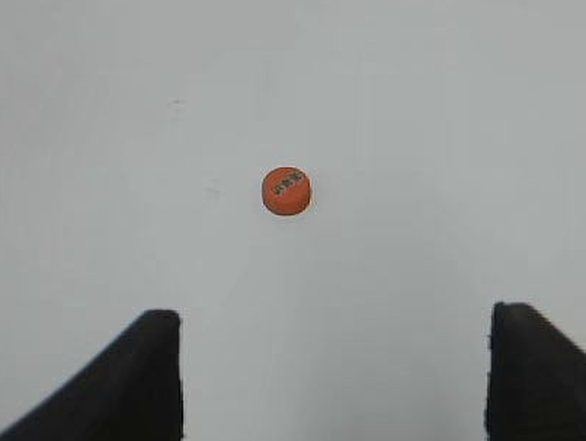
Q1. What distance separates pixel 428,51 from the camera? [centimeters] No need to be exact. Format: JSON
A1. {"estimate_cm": 48}

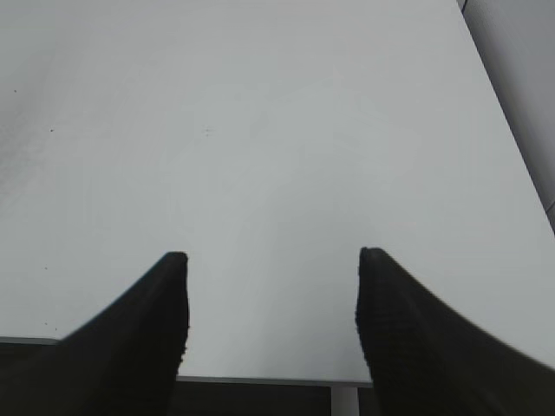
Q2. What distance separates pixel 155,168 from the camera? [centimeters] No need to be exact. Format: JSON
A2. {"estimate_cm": 43}

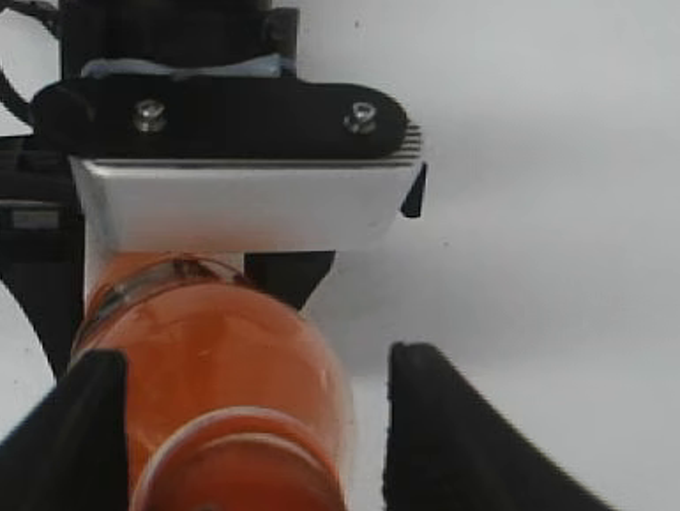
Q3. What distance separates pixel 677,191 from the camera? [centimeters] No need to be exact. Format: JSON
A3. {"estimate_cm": 39}

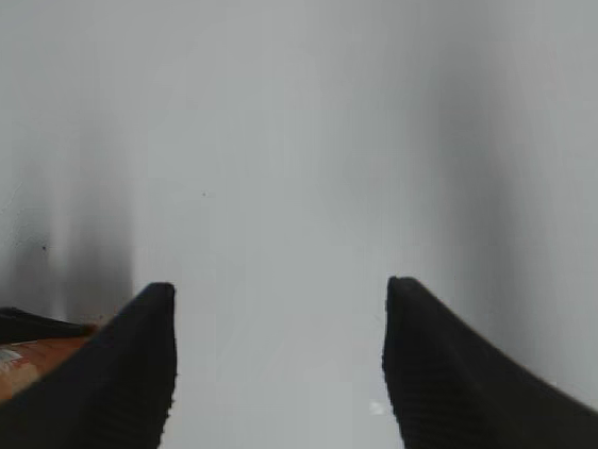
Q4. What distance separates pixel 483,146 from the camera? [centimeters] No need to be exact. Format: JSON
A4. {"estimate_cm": 40}

